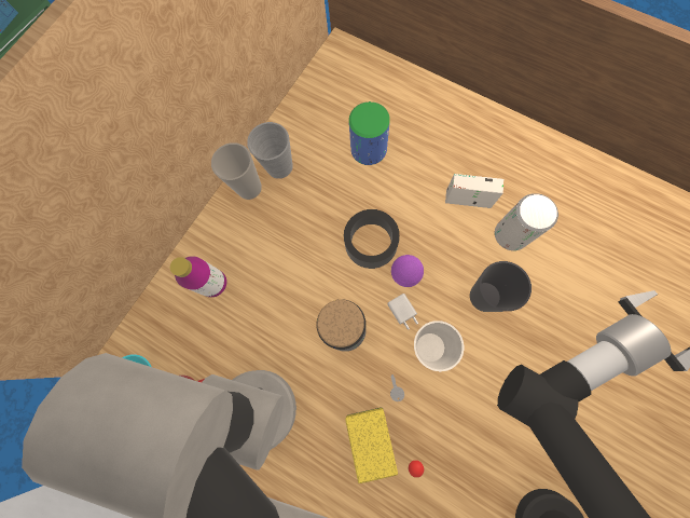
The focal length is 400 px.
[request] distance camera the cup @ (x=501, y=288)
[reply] around 0.71 metres
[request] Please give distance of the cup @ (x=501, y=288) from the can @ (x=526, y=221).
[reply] around 0.14 metres
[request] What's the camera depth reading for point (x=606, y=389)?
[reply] around 0.68 metres
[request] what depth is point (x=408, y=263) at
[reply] around 0.69 metres
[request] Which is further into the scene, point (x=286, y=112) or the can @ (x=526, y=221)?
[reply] point (x=286, y=112)
